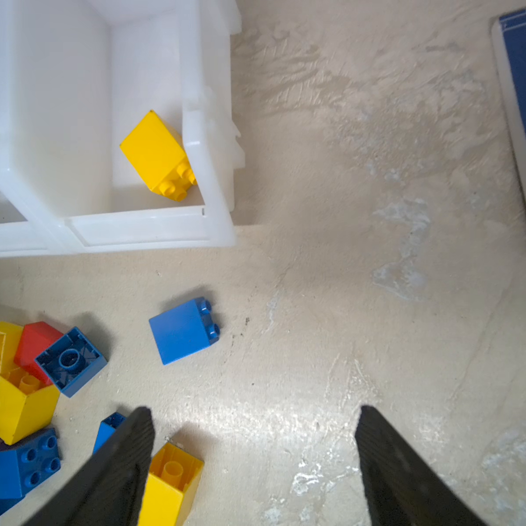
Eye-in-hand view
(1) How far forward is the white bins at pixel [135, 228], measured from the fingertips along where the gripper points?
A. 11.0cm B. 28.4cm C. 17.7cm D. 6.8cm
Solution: A
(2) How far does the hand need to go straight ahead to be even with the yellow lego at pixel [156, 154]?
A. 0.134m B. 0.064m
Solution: A
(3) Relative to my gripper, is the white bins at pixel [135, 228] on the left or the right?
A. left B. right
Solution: A
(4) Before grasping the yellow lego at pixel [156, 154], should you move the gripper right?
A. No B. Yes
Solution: A
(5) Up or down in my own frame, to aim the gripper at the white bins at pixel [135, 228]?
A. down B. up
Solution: B
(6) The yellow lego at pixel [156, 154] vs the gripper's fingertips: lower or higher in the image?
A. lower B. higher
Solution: B
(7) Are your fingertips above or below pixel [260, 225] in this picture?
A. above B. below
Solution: B
